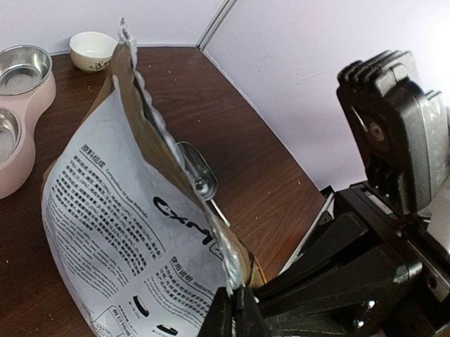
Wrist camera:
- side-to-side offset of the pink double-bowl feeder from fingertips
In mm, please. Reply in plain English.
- Probably 345mm to the left.
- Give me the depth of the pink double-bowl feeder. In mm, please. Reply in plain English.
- Estimated at 286mm.
